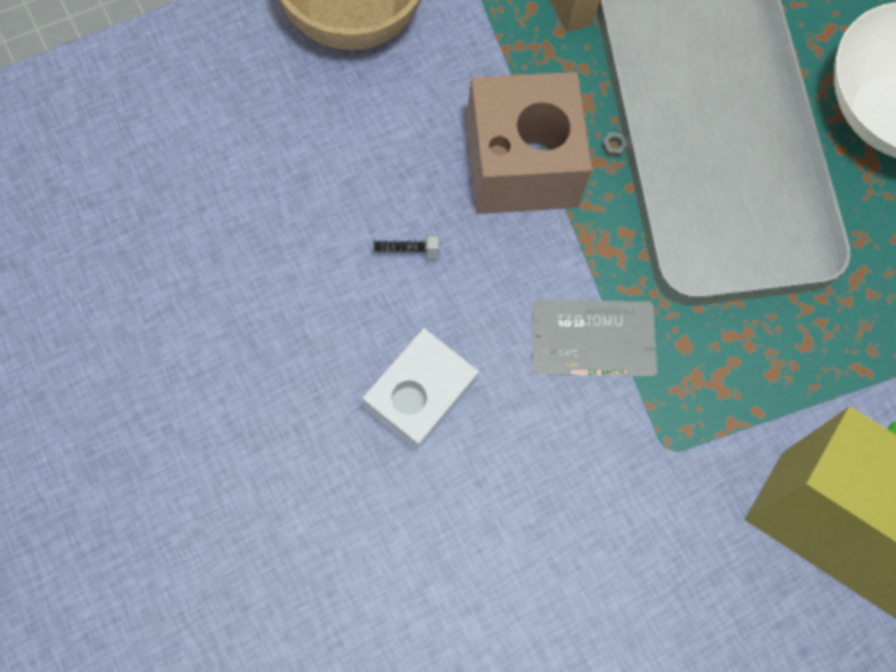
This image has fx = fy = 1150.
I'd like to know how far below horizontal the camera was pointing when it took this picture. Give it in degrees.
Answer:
72
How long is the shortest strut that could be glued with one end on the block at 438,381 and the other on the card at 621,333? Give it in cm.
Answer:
4.0
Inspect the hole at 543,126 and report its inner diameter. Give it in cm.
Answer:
3.7
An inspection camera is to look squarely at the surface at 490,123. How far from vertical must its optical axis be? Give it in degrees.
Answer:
0
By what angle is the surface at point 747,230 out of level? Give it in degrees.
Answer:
0
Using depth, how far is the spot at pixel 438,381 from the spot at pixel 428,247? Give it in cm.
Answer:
9.9
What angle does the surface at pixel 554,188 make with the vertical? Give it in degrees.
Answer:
0
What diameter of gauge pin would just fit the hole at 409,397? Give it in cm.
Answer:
2.3
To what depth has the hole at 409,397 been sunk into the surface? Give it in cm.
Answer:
1.9
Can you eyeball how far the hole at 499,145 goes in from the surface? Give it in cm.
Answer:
1.5
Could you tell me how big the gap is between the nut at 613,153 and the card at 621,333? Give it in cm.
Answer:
11.3
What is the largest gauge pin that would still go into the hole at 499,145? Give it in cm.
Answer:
1.5
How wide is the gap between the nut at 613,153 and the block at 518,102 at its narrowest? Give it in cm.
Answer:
2.4
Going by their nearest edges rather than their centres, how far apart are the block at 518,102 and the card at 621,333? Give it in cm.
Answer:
6.8
